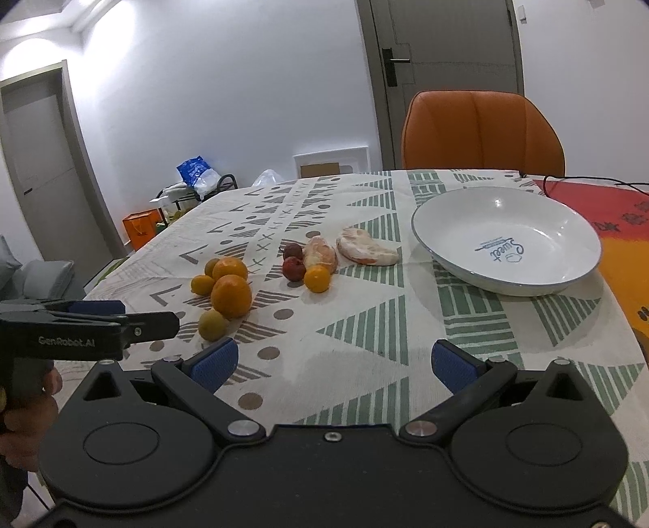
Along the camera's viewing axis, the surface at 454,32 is 47 in out.
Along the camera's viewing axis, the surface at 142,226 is 89 in out.
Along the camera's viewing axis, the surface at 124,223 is 91 in out.
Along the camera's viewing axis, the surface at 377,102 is 61 in out.
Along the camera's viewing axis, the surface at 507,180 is 18 in out.
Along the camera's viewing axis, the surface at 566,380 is 3 in out.
